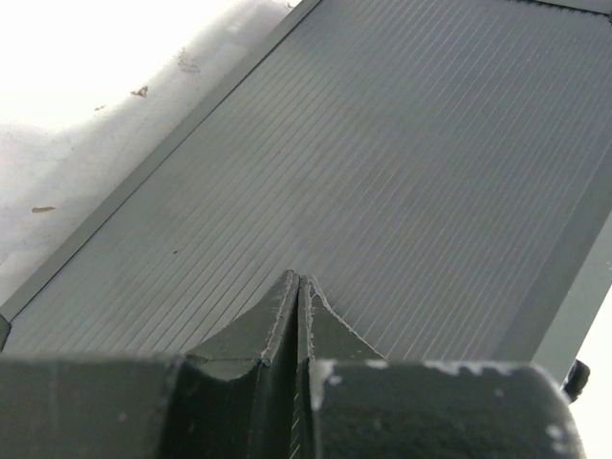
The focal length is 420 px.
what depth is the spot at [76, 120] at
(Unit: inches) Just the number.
9
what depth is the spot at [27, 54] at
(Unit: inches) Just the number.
8
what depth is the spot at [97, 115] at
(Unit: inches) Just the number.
10
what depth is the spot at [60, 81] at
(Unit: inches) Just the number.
9
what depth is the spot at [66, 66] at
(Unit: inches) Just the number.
9
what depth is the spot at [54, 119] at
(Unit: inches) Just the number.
9
